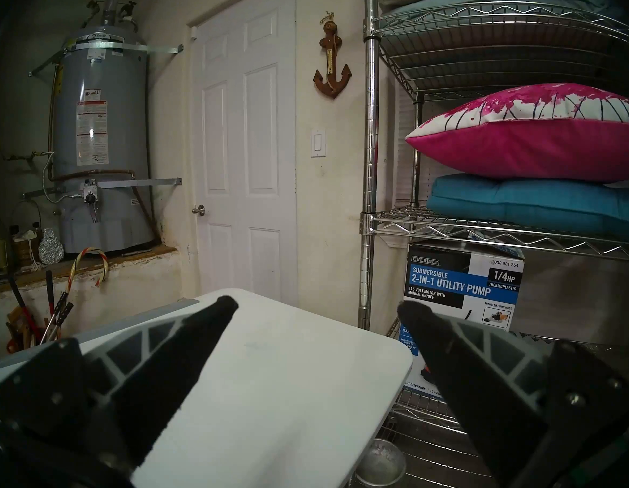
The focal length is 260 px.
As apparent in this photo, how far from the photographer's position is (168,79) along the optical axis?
1508 mm

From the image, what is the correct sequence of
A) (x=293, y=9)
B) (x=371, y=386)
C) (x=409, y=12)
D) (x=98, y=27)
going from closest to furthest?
(x=371, y=386) → (x=409, y=12) → (x=293, y=9) → (x=98, y=27)

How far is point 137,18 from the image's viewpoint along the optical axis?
1.579 meters

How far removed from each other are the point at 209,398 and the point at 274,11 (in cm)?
149.5

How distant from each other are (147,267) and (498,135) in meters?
1.812

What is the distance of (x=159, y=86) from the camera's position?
1564 mm

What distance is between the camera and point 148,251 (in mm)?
1628

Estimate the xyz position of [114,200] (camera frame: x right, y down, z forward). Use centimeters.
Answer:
(-118.6, -25.5, 141.5)

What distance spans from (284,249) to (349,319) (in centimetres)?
44.8

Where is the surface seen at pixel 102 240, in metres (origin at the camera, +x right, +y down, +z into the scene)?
(-1.213, -0.020, 1.353)

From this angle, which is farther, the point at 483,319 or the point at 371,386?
the point at 483,319

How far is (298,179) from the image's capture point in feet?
3.818

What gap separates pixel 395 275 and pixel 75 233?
1.741 meters

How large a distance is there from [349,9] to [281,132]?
576 millimetres

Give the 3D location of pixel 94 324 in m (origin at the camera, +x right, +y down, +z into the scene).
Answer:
(-1.240, 0.454, 1.287)

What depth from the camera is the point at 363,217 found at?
0.484m

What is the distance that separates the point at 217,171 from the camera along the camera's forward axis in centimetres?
145.9

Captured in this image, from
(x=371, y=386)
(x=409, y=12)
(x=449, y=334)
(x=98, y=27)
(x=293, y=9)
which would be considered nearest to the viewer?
(x=449, y=334)

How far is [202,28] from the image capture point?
1335mm

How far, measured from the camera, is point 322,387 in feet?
1.065

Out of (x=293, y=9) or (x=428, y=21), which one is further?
(x=293, y=9)

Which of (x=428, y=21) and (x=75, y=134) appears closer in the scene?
(x=428, y=21)

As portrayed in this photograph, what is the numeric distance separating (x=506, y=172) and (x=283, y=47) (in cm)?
111.4
